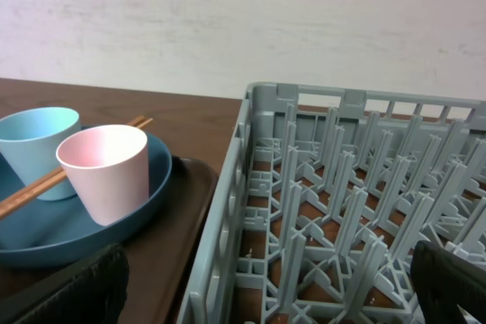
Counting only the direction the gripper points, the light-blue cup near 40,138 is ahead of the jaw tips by 7in.
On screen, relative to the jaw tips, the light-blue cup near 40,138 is higher.
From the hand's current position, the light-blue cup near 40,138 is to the left.
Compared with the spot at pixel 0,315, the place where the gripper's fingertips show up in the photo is higher.
